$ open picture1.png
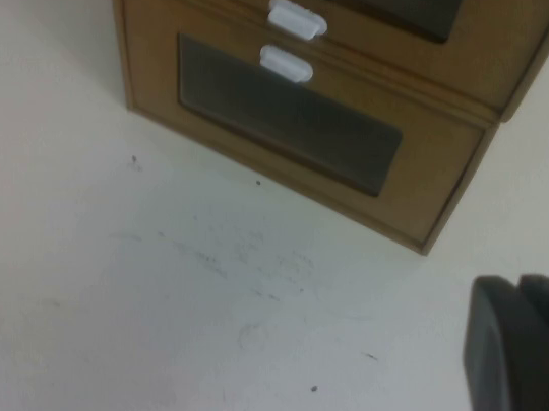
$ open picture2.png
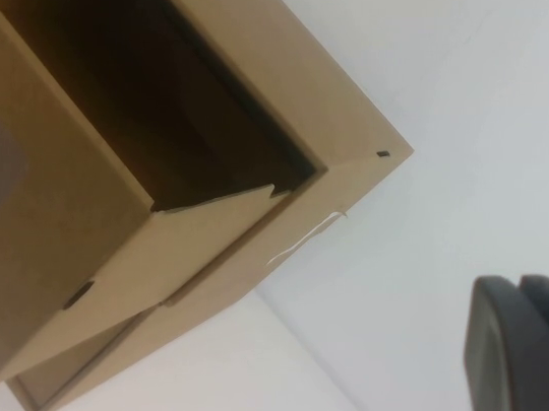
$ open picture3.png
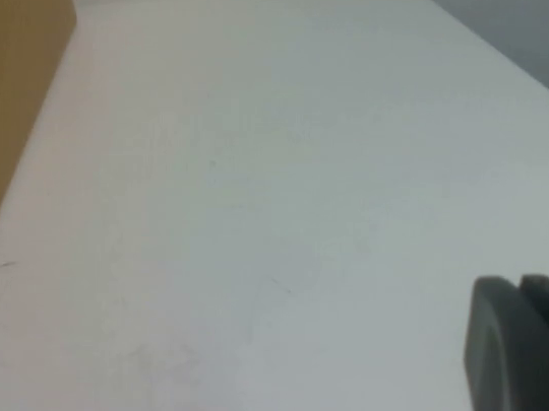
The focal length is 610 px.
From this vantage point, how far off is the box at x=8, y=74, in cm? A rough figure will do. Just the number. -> 41
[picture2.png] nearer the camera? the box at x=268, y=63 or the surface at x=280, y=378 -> box at x=268, y=63
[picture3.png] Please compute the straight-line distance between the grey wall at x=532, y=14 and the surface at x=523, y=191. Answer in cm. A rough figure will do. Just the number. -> 40
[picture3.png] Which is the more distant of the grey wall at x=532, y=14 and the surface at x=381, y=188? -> grey wall at x=532, y=14
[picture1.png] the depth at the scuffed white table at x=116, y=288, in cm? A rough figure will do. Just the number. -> 43
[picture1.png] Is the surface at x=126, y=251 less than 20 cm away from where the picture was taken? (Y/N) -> N
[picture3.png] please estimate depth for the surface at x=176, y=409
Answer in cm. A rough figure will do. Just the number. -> 26
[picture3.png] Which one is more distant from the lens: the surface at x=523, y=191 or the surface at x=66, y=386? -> surface at x=523, y=191
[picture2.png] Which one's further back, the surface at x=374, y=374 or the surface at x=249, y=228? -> surface at x=374, y=374
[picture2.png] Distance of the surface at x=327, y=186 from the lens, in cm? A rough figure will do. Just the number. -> 40
